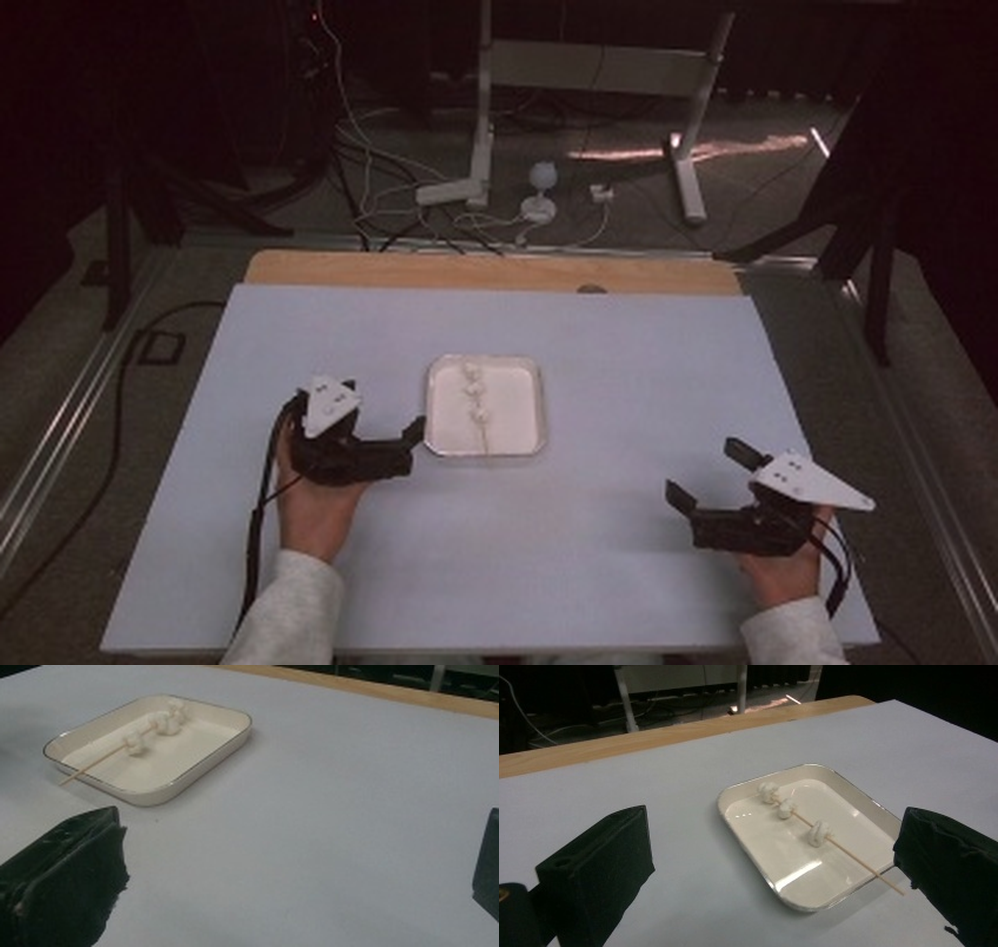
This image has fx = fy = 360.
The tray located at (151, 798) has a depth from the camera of 26.8 cm.
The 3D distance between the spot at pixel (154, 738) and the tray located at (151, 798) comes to 11.4 cm.
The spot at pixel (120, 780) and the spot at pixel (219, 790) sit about 8.8 cm from each other.
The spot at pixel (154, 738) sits 36.1 cm from the camera.
